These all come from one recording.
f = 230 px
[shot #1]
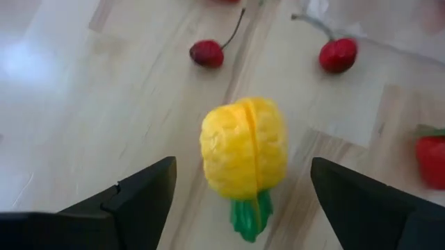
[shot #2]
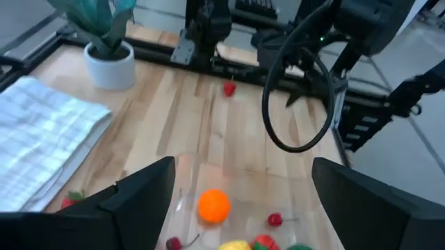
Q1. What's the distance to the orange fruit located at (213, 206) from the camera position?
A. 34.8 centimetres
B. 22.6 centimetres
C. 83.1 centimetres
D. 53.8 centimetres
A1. A

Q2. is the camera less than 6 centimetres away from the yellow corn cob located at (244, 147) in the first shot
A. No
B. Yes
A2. A

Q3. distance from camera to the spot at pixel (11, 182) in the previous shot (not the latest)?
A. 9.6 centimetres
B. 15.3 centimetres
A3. B

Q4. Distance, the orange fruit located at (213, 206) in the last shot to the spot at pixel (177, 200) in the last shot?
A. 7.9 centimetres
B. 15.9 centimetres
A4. A

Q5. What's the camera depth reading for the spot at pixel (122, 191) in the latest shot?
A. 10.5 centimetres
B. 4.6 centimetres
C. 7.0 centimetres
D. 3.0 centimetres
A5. C

